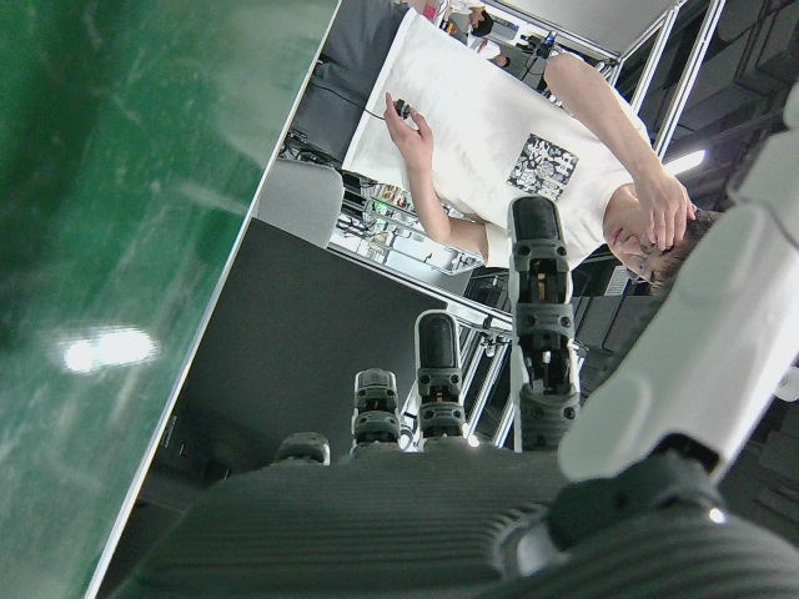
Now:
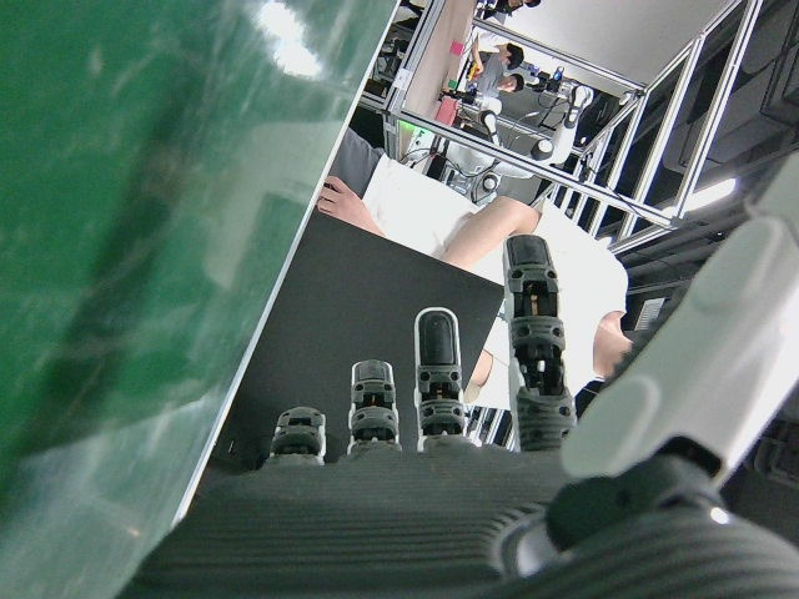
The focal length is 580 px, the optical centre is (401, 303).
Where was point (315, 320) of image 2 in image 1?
[261, 329]
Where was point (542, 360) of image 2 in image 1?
moved
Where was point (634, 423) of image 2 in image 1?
on the gripper
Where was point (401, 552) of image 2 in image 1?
on the gripper
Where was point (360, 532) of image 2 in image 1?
on the gripper
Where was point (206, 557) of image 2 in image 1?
on the gripper
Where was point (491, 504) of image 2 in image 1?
on the gripper
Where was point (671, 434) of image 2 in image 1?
on the gripper
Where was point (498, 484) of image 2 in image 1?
on the gripper
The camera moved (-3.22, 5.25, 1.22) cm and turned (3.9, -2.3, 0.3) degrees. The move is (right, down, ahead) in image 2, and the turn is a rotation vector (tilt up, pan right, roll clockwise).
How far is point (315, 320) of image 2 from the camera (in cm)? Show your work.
Match in image 1: (261, 329)
Lens distortion: small
Without the rotation = (261, 329) rotated by (-3.9, 2.3, -0.3) degrees = (285, 369)
Disparity in y = 369 - 320 = 49 px
Pixels from centre = 369 - 303 = 66 px
Depth = (focal length × move down - pixels from centre × move ahead) / disparity = (580 × 5.25 - 66 × 1.22) / 49 = (3045 - 80.52) / 49 = 2964.48 / 49 = 60.5 cm
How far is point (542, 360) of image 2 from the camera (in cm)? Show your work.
Match in image 1: it moved, so can't triangulate
Depth ≈ 17.8 cm
